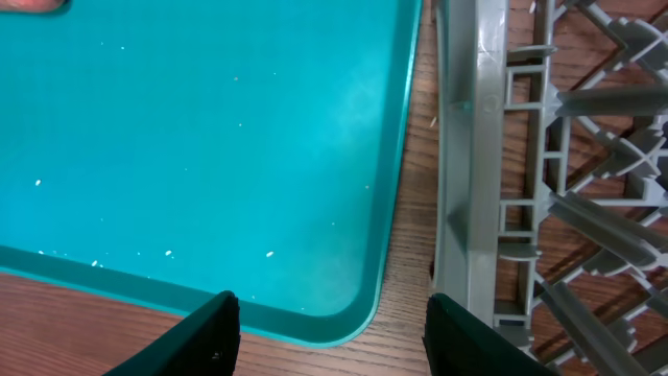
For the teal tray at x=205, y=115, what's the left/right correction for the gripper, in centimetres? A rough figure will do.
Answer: left: 9
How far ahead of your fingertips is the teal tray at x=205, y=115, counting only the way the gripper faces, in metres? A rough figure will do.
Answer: 0.16
